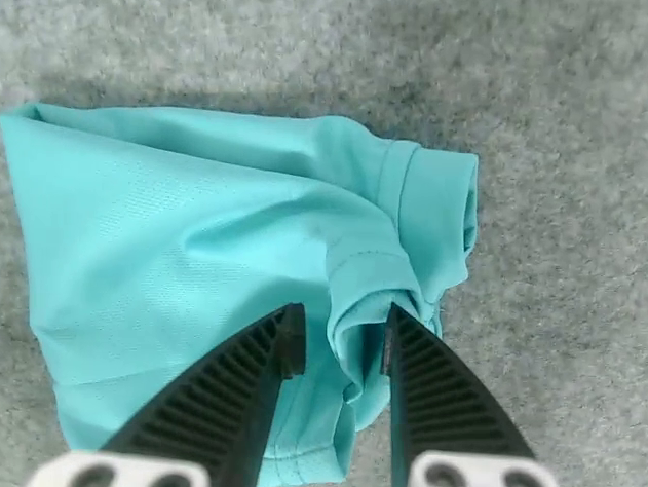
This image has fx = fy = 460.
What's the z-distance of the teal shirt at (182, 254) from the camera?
16.8 cm.

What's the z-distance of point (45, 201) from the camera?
15.7 cm.

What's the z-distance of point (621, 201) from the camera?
17.7 cm.

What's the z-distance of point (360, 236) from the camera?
14.4 cm.

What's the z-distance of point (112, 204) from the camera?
15.4 cm.

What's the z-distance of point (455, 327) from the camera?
20.3 cm.

